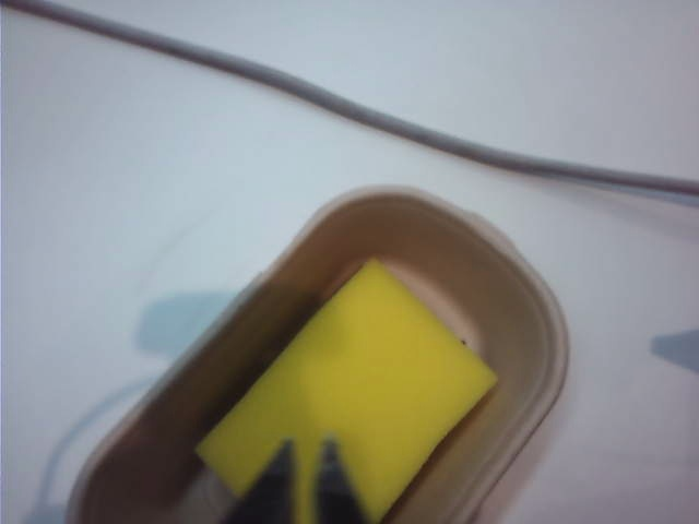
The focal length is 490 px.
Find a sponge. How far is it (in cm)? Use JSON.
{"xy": [375, 376], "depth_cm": 19.5}
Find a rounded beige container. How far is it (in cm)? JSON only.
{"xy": [144, 475], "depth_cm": 19.1}
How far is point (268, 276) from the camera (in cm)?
18.7
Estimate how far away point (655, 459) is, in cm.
22.4
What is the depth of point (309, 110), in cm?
25.2
